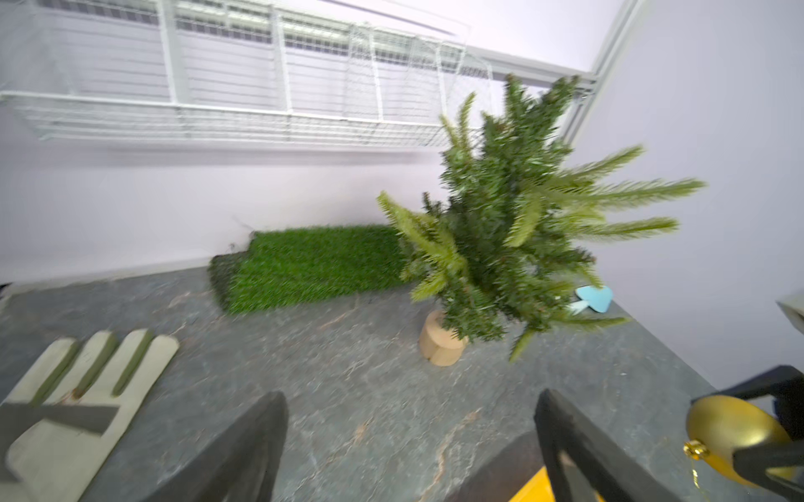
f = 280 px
Q1. How far to the side of the end effector does the gold bauble lie?
A1. Roughly 0.230 meters right for the gold bauble.

Q2. How far in front of the tool tip does the gold bauble sit along the approach axis, ignoring sideways offset?
A2. 0.064 meters forward.

Q3. In the camera's picture, would you move the gripper up or down to point at the gold bauble?
A3. Should be down.

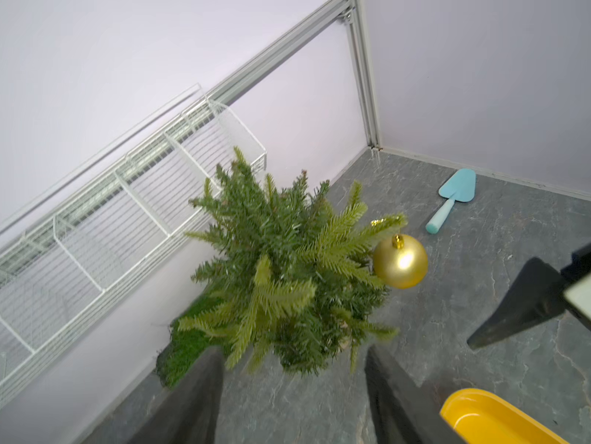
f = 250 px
Q4. How far to the side of the end effector does the gold bauble lie?
A4. Roughly 0.120 meters right for the gold bauble.

Q5. How far in front of the tool tip does the gold bauble sit along the approach axis, ignoring sideways offset?
A5. 0.159 meters forward.

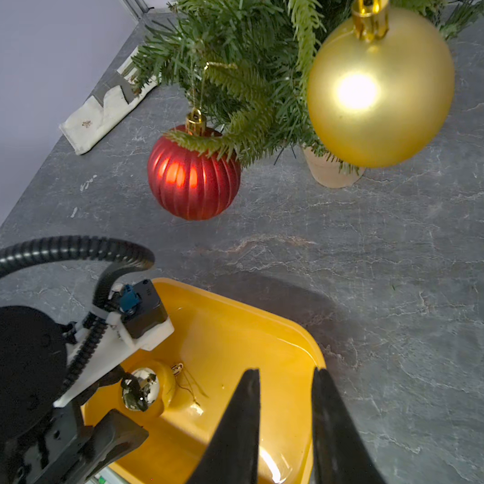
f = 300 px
Q6. How far to the side of the end effector does the gold ball lie?
A6. Roughly 0.034 meters right for the gold ball.

Q7. How far in front of the tool tip does the red bauble sit along the approach axis, ignoring sideways offset?
A7. 0.105 meters forward.

